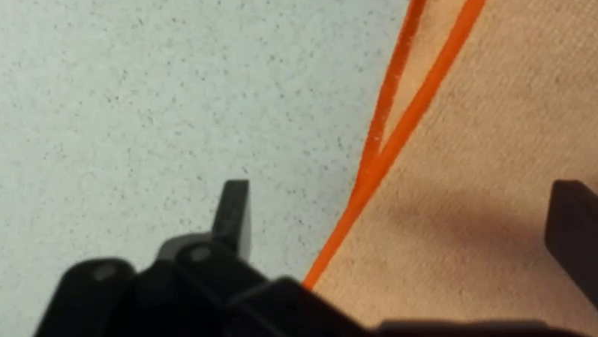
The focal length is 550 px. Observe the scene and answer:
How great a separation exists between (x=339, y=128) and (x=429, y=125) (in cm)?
3.7

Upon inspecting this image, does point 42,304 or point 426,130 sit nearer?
point 426,130

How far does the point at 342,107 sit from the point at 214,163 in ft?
0.236

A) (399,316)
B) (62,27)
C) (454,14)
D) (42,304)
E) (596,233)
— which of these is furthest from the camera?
(42,304)

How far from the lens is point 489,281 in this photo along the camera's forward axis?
0.695 ft

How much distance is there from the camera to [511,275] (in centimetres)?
20.7

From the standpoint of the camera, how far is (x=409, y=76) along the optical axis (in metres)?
0.197

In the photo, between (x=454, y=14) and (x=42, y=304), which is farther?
(x=42, y=304)

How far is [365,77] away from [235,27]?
60 millimetres

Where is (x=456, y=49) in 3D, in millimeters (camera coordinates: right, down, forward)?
(53, -40, 184)

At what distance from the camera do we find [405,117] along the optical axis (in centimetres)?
20.1

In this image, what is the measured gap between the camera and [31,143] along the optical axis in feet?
1.013

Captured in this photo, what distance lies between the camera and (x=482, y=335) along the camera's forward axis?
0.316 feet

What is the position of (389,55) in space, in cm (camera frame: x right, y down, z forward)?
(3.3, -4.2, 20.0)

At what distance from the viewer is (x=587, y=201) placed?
0.143m

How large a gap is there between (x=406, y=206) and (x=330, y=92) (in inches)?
2.10

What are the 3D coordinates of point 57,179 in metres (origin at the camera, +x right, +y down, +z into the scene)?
(-0.136, 0.006, 0.309)

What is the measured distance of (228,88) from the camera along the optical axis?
237 mm

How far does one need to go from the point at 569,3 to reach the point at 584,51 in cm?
1.6

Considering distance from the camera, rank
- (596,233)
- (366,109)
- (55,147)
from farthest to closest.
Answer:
(55,147)
(366,109)
(596,233)

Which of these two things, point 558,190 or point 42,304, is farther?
point 42,304

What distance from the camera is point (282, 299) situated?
96 mm
